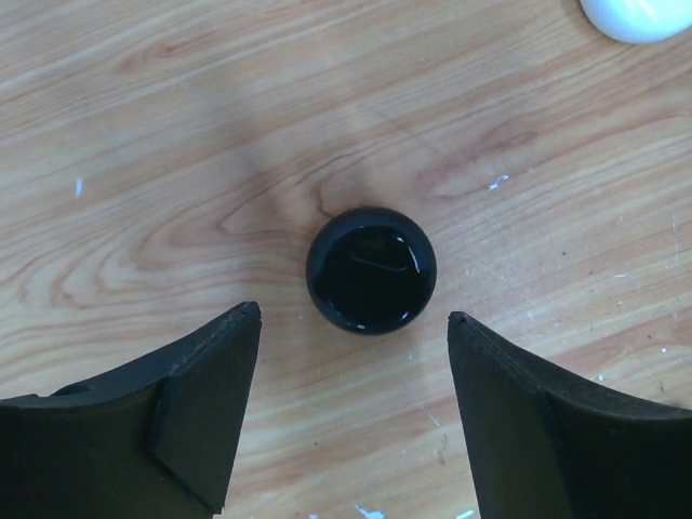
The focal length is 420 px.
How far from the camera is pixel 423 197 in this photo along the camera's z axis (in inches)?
6.60

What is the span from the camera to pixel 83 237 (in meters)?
0.168

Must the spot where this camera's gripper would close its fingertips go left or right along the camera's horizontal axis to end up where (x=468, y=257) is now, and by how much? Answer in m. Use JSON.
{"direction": "right", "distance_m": 0.048}

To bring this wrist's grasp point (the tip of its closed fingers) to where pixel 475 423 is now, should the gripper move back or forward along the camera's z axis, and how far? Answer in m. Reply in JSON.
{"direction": "back", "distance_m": 0.038}

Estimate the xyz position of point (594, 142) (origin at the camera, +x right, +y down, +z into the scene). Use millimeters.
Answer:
(95, -48, 165)

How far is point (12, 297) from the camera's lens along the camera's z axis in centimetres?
17.2

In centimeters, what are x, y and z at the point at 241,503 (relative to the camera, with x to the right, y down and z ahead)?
(-5.1, 11.0, 19.2)

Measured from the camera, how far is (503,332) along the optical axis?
17.9cm

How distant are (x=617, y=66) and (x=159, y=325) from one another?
20.9 centimetres

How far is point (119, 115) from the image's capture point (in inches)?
6.30

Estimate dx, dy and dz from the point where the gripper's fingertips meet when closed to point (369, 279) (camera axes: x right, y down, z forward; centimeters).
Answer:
(0.7, -1.3, 0.5)

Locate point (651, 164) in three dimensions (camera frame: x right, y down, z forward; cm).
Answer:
(11.9, -3.9, 16.7)

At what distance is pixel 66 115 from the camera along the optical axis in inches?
6.29

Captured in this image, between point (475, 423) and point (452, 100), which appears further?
point (452, 100)

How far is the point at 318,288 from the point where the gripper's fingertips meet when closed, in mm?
17

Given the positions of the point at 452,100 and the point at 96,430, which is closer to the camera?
the point at 96,430

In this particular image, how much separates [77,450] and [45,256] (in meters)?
0.147

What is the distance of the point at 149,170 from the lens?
0.164 metres

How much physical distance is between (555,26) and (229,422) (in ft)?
0.583

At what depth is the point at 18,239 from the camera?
0.168 m

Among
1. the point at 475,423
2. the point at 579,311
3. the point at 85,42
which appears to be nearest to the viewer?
the point at 475,423

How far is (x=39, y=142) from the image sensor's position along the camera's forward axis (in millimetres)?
161

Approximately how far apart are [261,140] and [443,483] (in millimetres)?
170

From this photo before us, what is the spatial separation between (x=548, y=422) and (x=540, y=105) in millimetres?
134

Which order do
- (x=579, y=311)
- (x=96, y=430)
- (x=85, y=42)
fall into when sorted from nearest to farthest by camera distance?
(x=96, y=430)
(x=85, y=42)
(x=579, y=311)

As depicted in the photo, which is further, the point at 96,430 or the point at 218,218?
the point at 218,218

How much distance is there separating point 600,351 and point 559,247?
0.051m
